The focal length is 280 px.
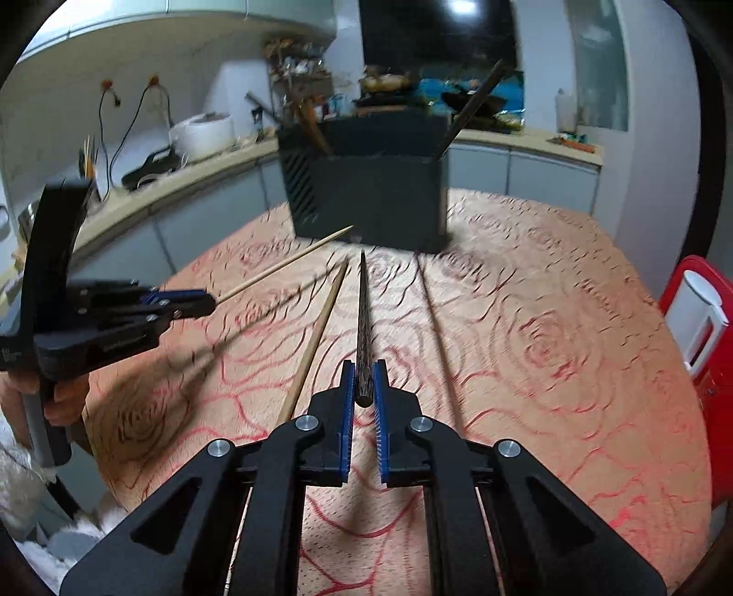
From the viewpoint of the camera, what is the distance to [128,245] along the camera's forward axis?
1.683 ft

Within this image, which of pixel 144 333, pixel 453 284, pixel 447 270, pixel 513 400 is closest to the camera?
pixel 144 333

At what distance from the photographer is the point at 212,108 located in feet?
3.341

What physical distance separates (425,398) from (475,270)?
0.563ft

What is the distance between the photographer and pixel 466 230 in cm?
37.5

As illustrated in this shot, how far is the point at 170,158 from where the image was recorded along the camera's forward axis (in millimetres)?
819

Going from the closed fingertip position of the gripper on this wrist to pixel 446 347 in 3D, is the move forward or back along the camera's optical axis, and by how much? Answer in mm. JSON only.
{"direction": "forward", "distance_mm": 80}

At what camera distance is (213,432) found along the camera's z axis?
0.160 m

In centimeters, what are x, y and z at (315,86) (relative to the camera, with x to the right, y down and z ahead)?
(-29.2, -128.6, 132.1)

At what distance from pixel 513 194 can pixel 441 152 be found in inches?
35.95

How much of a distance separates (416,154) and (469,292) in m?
0.171

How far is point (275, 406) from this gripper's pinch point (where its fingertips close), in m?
0.086

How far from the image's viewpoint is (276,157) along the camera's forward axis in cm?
92.4

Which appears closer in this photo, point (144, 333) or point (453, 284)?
point (144, 333)

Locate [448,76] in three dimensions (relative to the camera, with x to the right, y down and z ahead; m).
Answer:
(0.470, -1.250, 1.154)

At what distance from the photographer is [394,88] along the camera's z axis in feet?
3.463

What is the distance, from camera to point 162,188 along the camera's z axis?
1.825 feet

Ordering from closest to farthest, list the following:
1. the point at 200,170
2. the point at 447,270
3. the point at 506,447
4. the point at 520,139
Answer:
the point at 506,447
the point at 447,270
the point at 200,170
the point at 520,139

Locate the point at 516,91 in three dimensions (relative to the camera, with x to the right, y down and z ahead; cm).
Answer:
(82.4, -113.0, 103.3)

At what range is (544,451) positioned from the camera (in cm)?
12.9

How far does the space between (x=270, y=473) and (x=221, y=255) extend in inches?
15.69

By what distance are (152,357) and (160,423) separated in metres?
0.088

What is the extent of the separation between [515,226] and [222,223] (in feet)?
2.652

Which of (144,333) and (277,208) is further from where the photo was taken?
(277,208)

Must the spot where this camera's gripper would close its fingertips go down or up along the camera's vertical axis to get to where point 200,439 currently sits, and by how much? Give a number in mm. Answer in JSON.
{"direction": "down", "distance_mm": 60}

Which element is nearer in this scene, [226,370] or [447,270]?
[226,370]

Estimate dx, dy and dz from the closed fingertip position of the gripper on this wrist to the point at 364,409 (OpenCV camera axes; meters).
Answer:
(-0.001, 0.034, 0.044)
